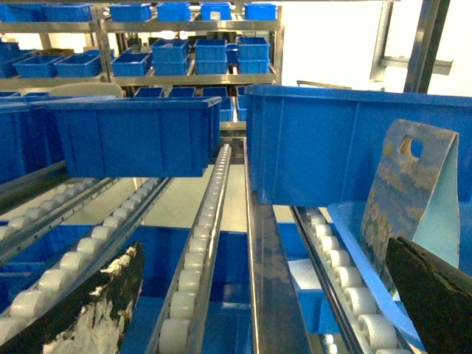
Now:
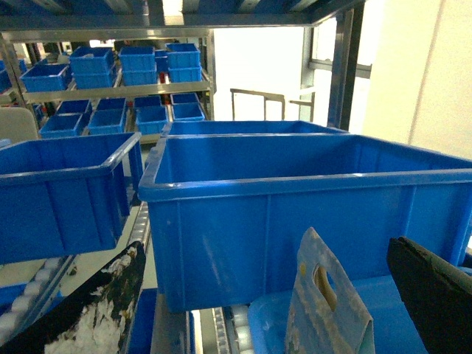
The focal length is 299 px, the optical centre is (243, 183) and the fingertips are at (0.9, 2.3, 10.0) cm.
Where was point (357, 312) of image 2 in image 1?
[444, 138]
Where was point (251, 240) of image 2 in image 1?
[337, 144]
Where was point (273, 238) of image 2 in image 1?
[356, 145]
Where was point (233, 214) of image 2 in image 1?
[325, 117]
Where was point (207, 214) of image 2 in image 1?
[304, 115]
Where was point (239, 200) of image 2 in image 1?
[332, 105]
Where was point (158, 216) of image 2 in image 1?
[264, 111]
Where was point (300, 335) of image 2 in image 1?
[380, 205]
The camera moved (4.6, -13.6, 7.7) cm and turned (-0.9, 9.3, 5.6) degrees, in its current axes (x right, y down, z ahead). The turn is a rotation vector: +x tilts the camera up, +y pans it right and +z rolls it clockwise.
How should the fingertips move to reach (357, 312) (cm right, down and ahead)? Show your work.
In image 1: (444, 138)
Lens distortion: small
Without the rotation = (444, 138) rotated by (0.9, -9.3, -5.6) degrees = (376, 122)
Disparity in y = 122 - 312 = -190 px
Pixels from centre = 122 - 183 = -61 px
Depth = (focal length * move down - pixels from centre * move ahead) / disparity = (299 * (-13.6) - (-61) * 7.7) / (-190) = (-4066.4 - (-469.7)) / (-190) = -3596.7 / (-190) = 18.9 cm
Right of the camera: about 7.3 cm
Down from the camera: about 8.3 cm
Offset = (right, down, depth) - fingertips = (7.3, 8.3, 18.9) - (0.9, 2.3, 10.0) = (6.4, 6.0, 8.9) cm
Is that point where the fingertips would close? no
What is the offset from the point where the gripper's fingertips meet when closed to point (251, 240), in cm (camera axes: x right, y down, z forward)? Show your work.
In image 1: (337, 144)
Lens distortion: small
Without the rotation = (337, 144) rotated by (0.9, -9.3, -5.6) degrees = (282, 134)
Disparity in y = 134 - 240 = -106 px
Pixels from centre = 134 - 183 = -49 px
Depth = (focal length * move down - pixels from centre * move ahead) / disparity = (299 * (-13.6) - (-49) * 7.7) / (-106) = (-4066.4 - (-377.3)) / (-106) = -3689.1 / (-106) = 34.8 cm
Right of the camera = (x - centre x) * depth / focal length = (251 - 243) * 34.8 / 299 = 0.9 cm
Down from the camera = (y - centre y) * depth / focal length = (240 - 183) * 34.8 / 299 = 6.6 cm
Offset = (right, down, depth) - fingertips = (0.9, 6.6, 34.8) - (0.9, 2.3, 10.0) = (0.0, 4.3, 24.8) cm
Is that point where the fingertips would close? no
